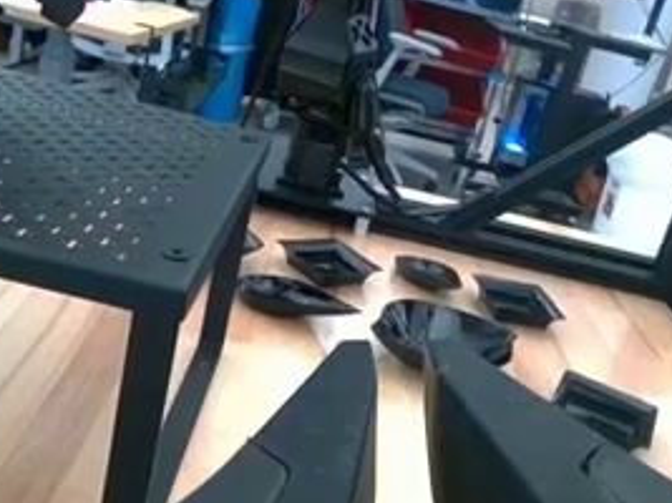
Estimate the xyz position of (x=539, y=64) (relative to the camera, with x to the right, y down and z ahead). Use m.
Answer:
(0.889, -0.820, 3.561)

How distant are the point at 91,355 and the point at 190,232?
201 millimetres

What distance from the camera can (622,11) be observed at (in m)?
3.694

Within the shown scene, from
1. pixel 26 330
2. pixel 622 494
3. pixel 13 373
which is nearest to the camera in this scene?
pixel 622 494

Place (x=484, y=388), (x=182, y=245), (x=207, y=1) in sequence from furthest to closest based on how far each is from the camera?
(x=207, y=1), (x=182, y=245), (x=484, y=388)

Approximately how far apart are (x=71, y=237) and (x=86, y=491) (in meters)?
0.148

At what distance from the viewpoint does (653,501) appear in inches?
2.46

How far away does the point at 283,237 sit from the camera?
0.699 metres

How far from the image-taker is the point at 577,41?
3392 millimetres

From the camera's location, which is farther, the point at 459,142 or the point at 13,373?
the point at 459,142

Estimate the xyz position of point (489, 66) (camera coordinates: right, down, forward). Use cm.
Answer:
(69.8, -84.4, 371.4)

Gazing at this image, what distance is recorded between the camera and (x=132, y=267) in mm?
250

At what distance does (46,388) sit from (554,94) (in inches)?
128.13

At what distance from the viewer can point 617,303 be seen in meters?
0.757

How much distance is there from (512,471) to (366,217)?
0.693m

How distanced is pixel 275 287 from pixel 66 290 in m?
0.334

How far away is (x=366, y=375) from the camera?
93 millimetres

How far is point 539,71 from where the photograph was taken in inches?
139.70

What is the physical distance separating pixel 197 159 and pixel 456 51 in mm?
3513

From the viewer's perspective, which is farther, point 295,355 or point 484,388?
point 295,355

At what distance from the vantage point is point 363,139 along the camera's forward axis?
756 mm

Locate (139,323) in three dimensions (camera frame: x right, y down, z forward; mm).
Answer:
(-60, 22, 248)

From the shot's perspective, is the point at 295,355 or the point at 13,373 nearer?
the point at 13,373
